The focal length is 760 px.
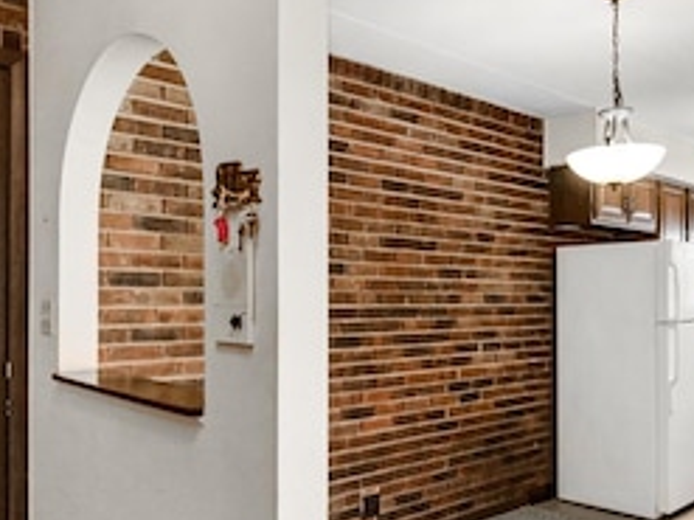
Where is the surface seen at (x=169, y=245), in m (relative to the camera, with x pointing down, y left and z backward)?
(-0.04, 0.63, -2.76)

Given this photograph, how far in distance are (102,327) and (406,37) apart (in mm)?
1858

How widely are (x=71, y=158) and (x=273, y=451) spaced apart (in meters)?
1.33

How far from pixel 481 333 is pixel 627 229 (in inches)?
58.5

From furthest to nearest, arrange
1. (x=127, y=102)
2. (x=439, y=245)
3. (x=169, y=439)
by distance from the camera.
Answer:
(x=439, y=245), (x=127, y=102), (x=169, y=439)

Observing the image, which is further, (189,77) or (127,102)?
(127,102)

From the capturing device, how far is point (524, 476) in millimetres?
4579

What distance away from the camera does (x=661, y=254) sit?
429 cm

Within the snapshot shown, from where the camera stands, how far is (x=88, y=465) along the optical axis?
2.19 m

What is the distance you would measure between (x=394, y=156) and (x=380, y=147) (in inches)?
4.3

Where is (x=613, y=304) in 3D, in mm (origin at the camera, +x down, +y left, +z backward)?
(282, -1615, -4495)

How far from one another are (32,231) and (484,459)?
284cm

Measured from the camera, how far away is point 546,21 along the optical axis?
3203 millimetres

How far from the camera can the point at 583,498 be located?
4582 mm

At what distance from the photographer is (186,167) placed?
2830 mm

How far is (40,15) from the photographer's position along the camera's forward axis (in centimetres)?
257

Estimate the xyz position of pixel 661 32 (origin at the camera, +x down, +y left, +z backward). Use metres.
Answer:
(-0.98, -1.38, -3.31)

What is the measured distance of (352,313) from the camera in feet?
12.2

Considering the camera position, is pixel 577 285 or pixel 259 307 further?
pixel 577 285

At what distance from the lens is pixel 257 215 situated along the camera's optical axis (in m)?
1.53

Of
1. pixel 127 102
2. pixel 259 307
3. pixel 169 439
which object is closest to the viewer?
pixel 259 307

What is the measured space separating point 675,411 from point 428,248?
1.76m
